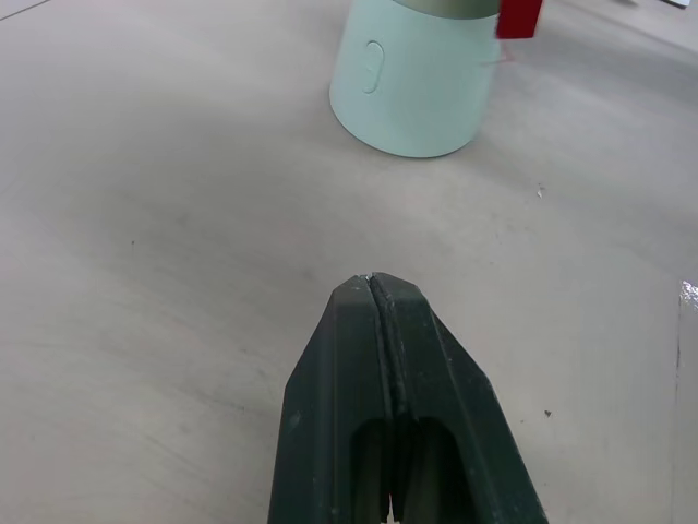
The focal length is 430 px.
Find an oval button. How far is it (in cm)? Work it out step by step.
Position in the image: (374, 51)
Edges: (371, 92), (375, 41)
Apparent size = √((375 − 371)² + (92 − 41)²) = 51 px
Physical size ≈ 2.0 cm
Depth = focal length × physical size / apparent size = 430 × 2.0 / 51 = 16.9 cm
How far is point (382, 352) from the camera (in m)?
0.067
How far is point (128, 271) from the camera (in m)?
0.147
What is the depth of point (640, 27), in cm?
33.6
